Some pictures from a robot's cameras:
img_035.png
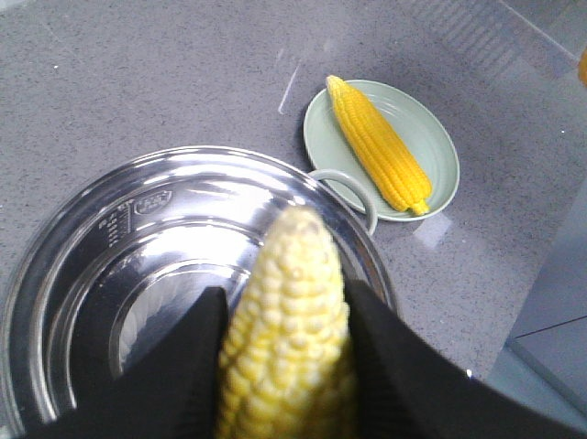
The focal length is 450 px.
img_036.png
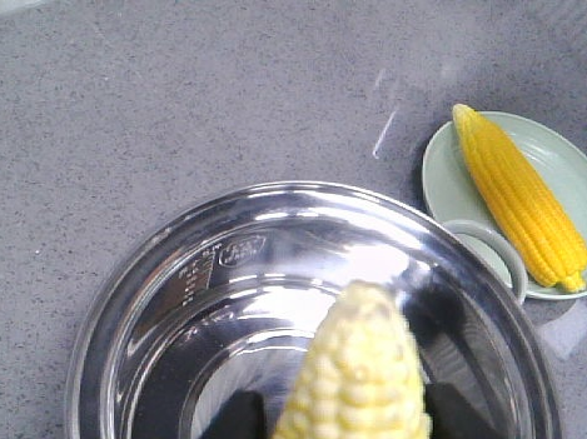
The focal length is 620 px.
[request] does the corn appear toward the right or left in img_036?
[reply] Right.
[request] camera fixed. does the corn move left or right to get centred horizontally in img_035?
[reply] Left.
